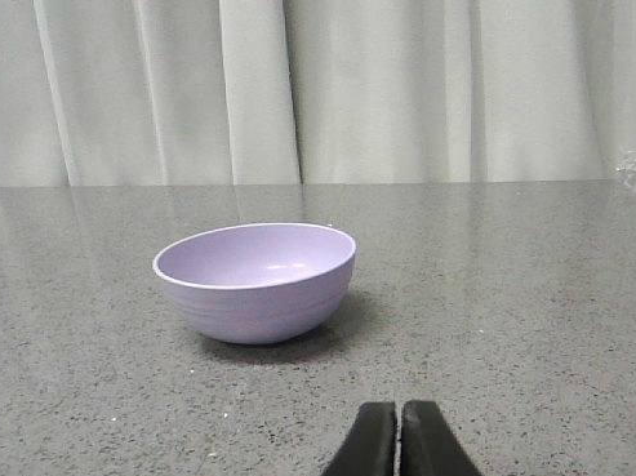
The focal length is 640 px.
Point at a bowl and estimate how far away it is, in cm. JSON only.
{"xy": [222, 276], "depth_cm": 47.6}
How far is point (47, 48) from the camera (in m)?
0.833
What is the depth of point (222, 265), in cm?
47.7
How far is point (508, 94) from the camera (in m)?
0.857
